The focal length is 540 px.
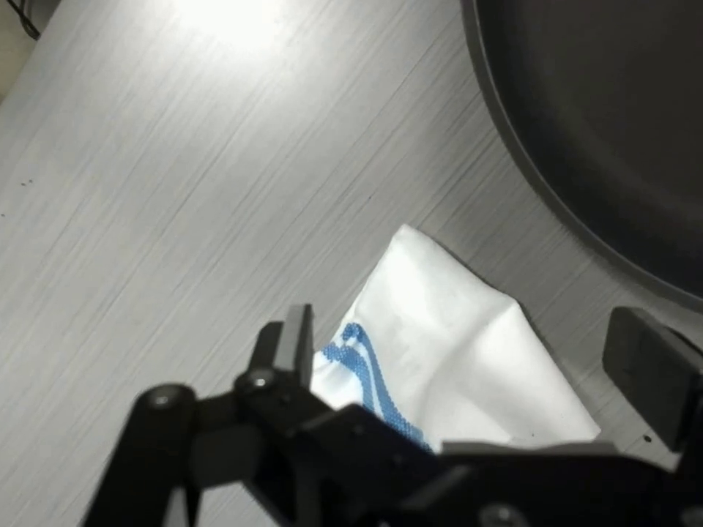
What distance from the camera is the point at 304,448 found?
0.314 ft

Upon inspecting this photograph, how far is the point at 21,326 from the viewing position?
31.9 centimetres

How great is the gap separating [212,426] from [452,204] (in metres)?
0.193

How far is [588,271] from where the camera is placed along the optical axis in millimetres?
274

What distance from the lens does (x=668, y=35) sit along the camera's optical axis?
9.55 inches

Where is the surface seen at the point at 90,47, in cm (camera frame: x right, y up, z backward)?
(-13.5, 11.2, -28.0)

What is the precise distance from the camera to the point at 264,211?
0.943ft

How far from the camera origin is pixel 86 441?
0.331m

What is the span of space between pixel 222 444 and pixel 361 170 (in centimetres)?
18.8

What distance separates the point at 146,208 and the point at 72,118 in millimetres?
60

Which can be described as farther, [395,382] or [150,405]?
[395,382]

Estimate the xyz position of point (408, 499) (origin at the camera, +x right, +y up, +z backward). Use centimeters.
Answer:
(0.8, -3.4, -7.8)

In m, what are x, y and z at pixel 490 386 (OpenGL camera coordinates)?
(0.071, -0.063, -0.275)

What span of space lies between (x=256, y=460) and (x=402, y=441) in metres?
0.041

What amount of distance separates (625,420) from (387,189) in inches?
7.05

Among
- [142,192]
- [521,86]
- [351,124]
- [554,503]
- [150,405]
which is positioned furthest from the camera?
[142,192]

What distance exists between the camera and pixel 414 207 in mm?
278

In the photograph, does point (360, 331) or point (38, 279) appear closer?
point (360, 331)

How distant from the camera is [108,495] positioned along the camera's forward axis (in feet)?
0.283

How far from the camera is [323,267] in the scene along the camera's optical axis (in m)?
0.290

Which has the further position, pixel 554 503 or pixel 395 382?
pixel 395 382

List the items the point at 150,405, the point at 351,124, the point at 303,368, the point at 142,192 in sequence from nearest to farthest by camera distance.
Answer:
the point at 150,405 → the point at 303,368 → the point at 351,124 → the point at 142,192

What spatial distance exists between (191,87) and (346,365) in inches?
6.59
